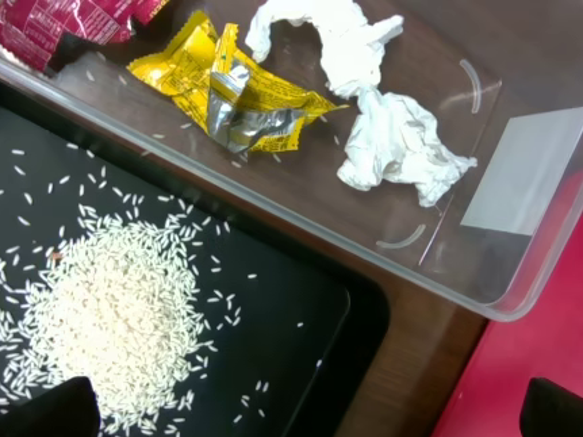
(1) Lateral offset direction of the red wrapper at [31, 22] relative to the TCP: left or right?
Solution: left
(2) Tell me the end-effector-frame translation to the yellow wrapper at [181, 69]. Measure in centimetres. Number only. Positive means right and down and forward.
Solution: [-7.4, -5.2, 19.3]
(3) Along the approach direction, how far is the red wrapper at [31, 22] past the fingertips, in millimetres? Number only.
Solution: 170
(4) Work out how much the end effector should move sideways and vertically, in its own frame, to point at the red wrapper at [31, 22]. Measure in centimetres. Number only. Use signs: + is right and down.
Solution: [-13.9, -7.7]
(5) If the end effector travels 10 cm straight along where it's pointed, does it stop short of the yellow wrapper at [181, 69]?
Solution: yep
